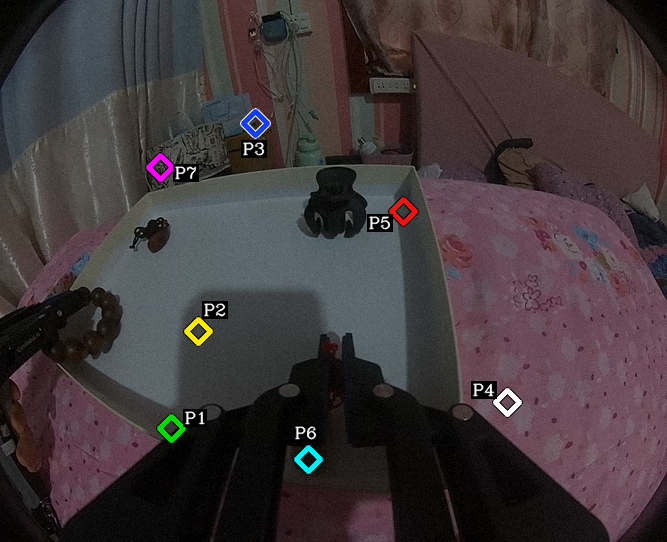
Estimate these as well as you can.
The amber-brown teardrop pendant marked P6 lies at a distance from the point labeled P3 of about 97 cm.
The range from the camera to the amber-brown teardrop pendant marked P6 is 10 cm.
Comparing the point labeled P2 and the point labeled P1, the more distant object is the point labeled P2.
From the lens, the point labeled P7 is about 55 cm away.
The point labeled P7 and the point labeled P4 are 82 cm apart.
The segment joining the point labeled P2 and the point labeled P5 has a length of 20 cm.
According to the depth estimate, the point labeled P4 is 10 cm from the camera.
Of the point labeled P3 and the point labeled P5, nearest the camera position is the point labeled P5.
